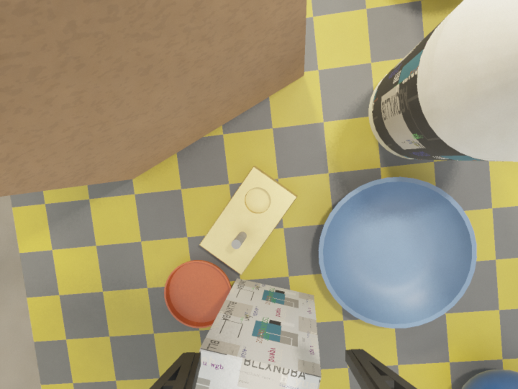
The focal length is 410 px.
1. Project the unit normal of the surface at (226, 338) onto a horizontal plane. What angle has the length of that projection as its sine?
90°
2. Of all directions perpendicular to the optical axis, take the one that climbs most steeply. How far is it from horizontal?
8°
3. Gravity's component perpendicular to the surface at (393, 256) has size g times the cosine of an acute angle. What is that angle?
0°
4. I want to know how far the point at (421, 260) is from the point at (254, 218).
4.8 inches
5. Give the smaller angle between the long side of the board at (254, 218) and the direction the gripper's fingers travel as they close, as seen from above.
55°
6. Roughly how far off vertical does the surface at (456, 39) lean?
27°
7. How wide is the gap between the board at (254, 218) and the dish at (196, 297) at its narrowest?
0.3 inches
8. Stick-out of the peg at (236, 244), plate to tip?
1.1 inches
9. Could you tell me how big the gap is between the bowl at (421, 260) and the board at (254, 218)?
1.1 inches
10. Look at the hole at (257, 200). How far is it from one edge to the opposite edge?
0.7 inches
